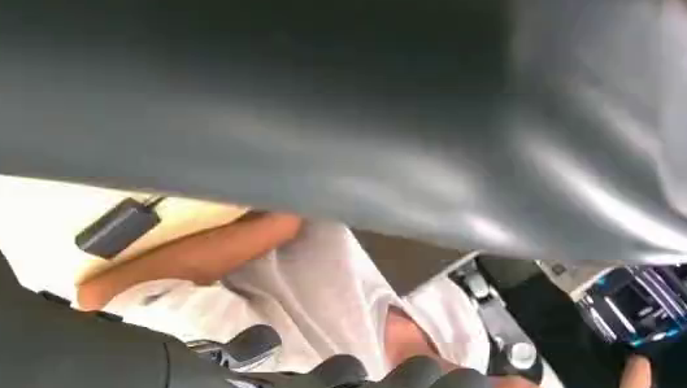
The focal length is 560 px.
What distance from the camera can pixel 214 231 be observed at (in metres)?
0.651

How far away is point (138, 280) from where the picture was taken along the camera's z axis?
59.3 cm

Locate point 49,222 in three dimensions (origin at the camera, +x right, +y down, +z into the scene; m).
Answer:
(-0.257, 0.025, 0.489)

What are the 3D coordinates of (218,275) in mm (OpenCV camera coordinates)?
(-145, 96, 652)

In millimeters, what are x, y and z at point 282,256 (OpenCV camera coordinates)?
(-76, 78, 699)

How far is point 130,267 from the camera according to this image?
0.598 m

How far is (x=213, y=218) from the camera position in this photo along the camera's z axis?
2.081 feet

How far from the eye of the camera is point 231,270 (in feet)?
2.201

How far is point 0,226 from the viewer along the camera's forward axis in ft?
1.507

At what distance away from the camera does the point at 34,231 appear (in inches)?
19.16

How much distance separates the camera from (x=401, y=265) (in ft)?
1.204

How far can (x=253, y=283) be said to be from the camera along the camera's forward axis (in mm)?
682
